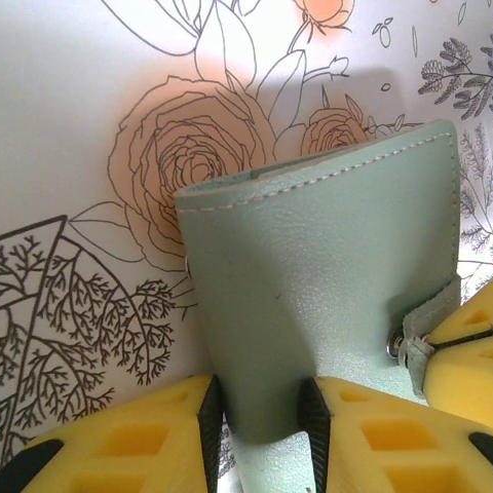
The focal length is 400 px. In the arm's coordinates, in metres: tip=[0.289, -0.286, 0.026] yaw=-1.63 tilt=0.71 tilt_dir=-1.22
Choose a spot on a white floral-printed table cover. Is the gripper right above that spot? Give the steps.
White floral-printed table cover: at (74, 110)
Spot straight below the gripper: (264, 393)
Error right in the image ≈ -0.034 m
Error up in the image ≈ 0.062 m
Image right, in the arm's axes = (cos(yaw), sin(yaw)) = (cos(-1.63), sin(-1.63)) = (-0.059, -0.998)
Image up, in the arm's axes = (-sin(yaw), cos(yaw)) = (0.998, -0.059)
Move = error right · image right + error up · image up = -0.034 · (-0.059, -0.998) + 0.062 · (0.998, -0.059) = (0.064, 0.030) m
Target = tip + move = (0.289, -0.286) + (0.064, 0.030) = (0.353, -0.256) m
Length of the move = √(0.064² + 0.030²) = 0.071 m
Lined up (within 0.02 m)? 0.071 ≥ 0.02, so no
